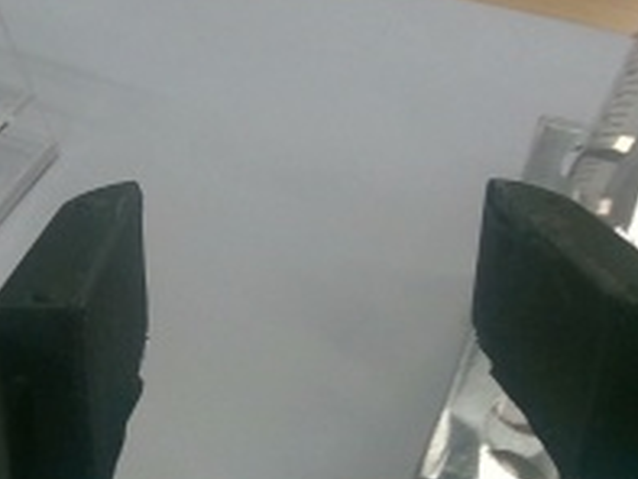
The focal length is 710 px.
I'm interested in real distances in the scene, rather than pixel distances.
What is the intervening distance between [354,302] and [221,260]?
0.161 feet

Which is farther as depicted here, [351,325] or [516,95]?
[516,95]

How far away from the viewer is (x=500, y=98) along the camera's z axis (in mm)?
296

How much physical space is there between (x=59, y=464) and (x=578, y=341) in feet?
0.194

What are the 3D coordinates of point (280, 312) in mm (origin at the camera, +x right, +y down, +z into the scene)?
(-13, 24, 234)

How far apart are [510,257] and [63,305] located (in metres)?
0.057

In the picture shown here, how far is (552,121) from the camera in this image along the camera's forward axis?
0.184m

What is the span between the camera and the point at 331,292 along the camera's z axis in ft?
0.783

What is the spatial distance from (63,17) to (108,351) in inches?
11.98

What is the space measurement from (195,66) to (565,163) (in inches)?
7.53

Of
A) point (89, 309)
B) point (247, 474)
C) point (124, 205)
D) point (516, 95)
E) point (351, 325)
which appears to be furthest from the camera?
point (516, 95)

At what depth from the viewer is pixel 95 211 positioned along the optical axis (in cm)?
9.3

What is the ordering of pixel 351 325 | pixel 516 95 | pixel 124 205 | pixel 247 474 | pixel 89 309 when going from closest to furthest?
pixel 89 309, pixel 124 205, pixel 247 474, pixel 351 325, pixel 516 95

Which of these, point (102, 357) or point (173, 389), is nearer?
point (102, 357)

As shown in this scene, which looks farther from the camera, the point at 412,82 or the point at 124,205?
the point at 412,82

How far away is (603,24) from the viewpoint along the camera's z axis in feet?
1.177

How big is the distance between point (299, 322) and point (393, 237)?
0.156 ft

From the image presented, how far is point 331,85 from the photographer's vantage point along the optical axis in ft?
0.994

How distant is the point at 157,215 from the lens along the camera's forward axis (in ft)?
0.853

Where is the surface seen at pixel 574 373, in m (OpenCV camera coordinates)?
(0.029, 0.015, 0.082)

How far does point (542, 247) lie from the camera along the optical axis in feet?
0.286

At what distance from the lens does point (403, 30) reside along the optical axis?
12.77 inches

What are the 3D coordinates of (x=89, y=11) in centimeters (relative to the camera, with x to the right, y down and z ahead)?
(-11.4, -11.3, 34.1)
